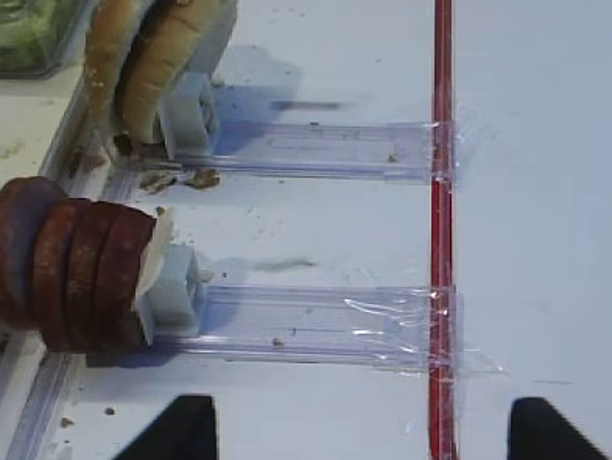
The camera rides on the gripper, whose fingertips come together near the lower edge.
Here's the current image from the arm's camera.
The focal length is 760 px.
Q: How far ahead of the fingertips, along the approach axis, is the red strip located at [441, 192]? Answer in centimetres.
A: ~27.1 centimetres.
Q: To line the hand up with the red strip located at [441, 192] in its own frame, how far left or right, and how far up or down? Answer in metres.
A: 0.041 metres right, then 0.044 metres down.
